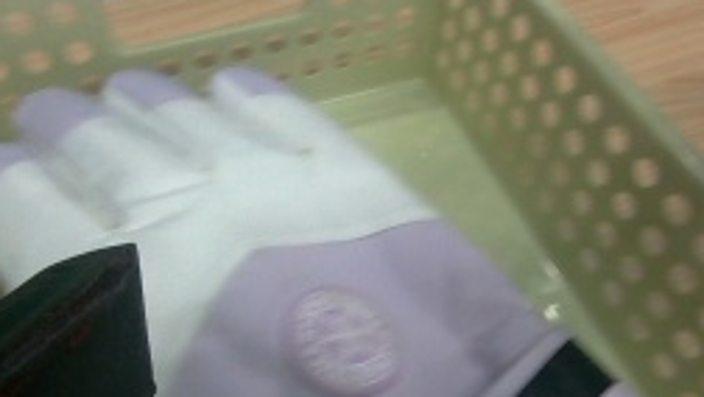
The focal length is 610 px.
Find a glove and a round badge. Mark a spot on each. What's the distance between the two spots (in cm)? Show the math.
Glove: pixel (347, 378), depth ≈ 14.5 cm
Round badge: pixel (345, 339), depth ≈ 15.0 cm
Difference in the image plane ≈ 0.9 cm
Depth difference = 15.0 − 14.5 = 0.5 cm
Distance = √(difference in the image plane² + depth difference²) = √(0.9² + 0.5²) = 1.0 cm
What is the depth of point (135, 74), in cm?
21.0
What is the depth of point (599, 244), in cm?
21.3
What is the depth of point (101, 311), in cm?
7.4
